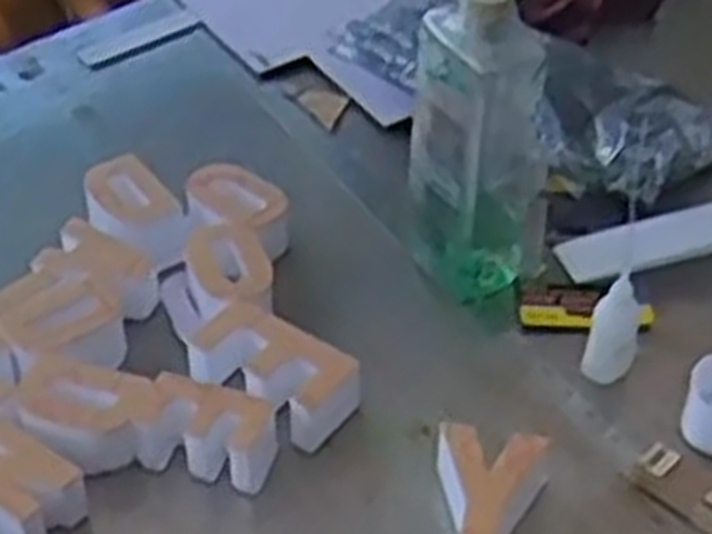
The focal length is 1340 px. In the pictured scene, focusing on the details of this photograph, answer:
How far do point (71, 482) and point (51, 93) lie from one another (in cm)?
51.4

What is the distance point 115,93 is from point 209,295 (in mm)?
328

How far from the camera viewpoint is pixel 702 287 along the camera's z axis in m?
1.037

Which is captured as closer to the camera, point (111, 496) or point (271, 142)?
point (111, 496)

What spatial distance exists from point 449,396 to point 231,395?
15.9cm

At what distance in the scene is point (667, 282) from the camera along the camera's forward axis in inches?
40.38

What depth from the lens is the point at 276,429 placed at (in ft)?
2.916

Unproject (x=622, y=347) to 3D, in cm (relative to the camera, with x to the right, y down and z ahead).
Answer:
(19.0, 5.8, 96.1)

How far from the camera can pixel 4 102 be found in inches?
48.88

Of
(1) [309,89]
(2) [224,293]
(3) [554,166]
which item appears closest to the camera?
(2) [224,293]

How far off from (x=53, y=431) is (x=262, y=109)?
0.468m

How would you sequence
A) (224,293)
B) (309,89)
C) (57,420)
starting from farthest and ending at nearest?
1. (309,89)
2. (224,293)
3. (57,420)

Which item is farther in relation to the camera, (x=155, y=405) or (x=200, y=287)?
(x=200, y=287)

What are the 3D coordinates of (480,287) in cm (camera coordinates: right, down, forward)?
(9.5, 1.6, 102.6)

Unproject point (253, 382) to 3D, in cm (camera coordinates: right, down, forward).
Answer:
(-7.0, 7.9, 90.9)

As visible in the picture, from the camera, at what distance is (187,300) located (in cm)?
101.3

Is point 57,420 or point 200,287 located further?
point 200,287

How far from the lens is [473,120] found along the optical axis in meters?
0.954

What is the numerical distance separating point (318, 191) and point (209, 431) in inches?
13.22

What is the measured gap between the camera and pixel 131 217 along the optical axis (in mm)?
1041

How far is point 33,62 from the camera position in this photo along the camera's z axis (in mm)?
1289

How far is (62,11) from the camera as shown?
7.108ft

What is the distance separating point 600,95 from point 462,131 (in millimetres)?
264
